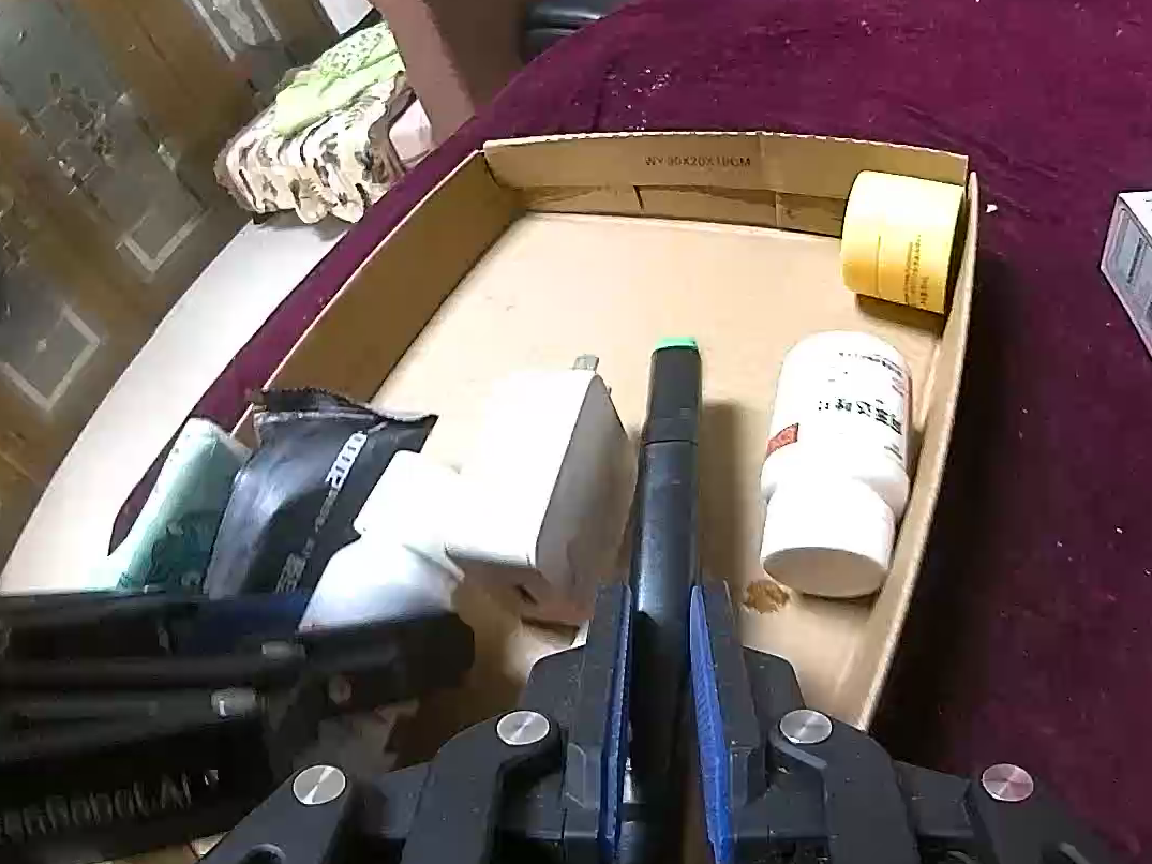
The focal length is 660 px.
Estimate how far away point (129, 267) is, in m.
2.099
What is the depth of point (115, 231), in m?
2.004
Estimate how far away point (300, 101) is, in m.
1.769
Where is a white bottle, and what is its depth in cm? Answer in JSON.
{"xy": [833, 482], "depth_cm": 13.4}
